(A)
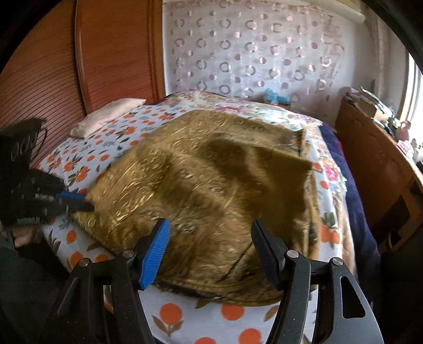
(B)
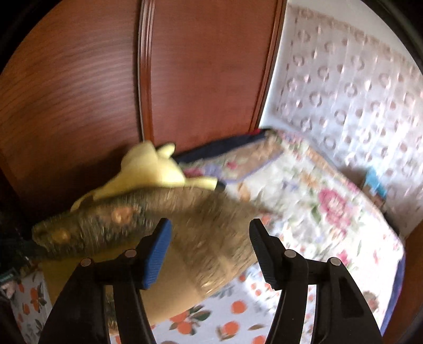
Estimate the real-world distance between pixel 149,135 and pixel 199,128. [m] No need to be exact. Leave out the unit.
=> 0.3
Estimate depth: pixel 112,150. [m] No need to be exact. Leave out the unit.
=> 0.6
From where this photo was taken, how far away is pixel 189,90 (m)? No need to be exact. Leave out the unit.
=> 0.6
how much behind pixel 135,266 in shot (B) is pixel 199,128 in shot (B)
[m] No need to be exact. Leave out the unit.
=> 0.7
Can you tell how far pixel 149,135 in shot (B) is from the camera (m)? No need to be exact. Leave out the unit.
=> 0.6
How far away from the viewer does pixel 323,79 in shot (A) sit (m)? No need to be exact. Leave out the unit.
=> 1.3
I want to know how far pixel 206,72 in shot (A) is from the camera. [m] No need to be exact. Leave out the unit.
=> 1.7
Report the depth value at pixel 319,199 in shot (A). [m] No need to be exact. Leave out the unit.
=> 0.2
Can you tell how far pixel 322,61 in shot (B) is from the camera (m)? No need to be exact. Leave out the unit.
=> 0.8
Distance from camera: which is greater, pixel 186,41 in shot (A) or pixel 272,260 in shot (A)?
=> pixel 186,41 in shot (A)
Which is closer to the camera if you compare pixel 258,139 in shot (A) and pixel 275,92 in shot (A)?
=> pixel 258,139 in shot (A)
